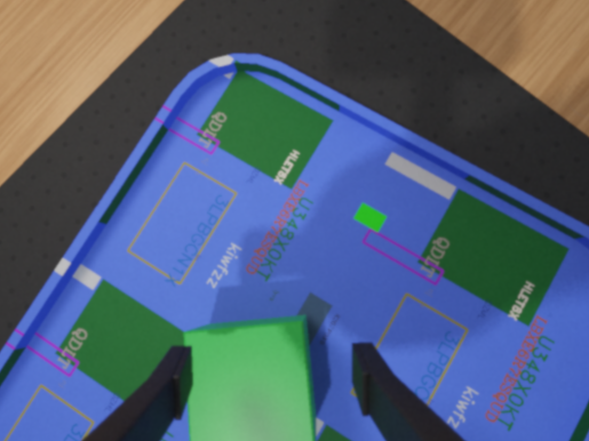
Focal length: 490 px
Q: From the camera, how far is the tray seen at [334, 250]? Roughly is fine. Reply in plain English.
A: It's 9 inches away.
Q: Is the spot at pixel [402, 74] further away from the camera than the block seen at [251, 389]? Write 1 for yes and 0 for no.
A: 1
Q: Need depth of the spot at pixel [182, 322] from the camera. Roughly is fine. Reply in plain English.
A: It's roughly 9 inches from the lens.
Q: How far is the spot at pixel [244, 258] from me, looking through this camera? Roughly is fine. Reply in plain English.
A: About 9 inches.
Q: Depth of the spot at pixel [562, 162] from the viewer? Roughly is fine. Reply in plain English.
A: About 9 inches from the camera.
